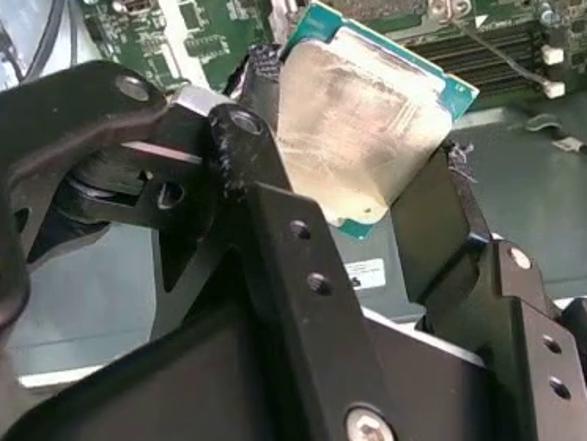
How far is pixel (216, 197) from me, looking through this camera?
The depth is 100mm.

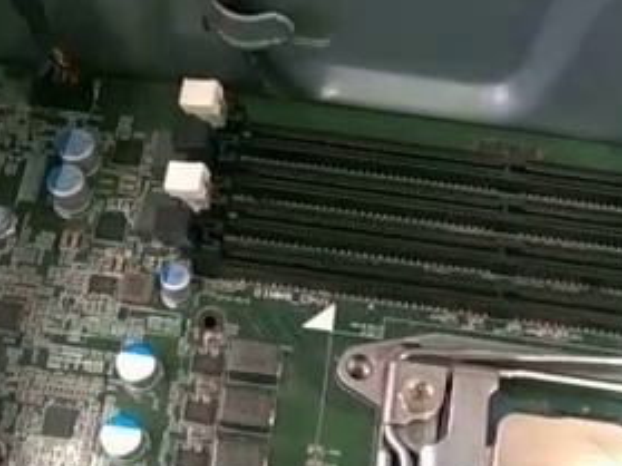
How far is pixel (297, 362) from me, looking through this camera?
The depth is 183mm.

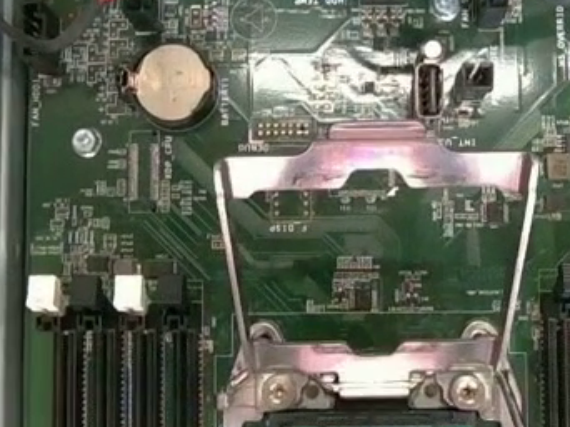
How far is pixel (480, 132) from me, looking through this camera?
The depth is 171mm.

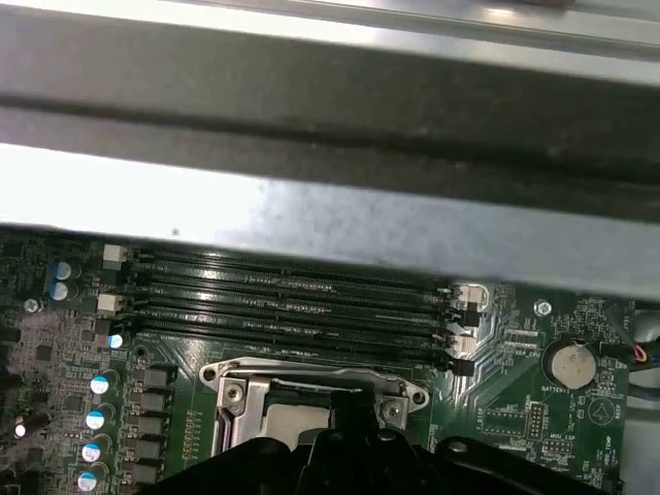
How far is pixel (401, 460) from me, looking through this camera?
The depth is 100mm.

